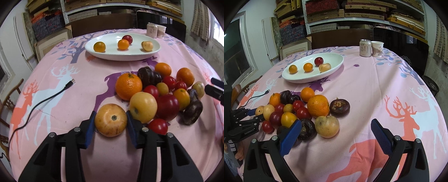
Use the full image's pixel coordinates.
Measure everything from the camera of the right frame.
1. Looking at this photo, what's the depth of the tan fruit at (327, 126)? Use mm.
125
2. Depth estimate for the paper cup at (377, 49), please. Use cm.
36
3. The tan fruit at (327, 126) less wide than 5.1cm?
yep
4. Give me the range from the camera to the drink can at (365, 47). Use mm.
369
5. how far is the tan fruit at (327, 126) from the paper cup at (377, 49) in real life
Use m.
0.44
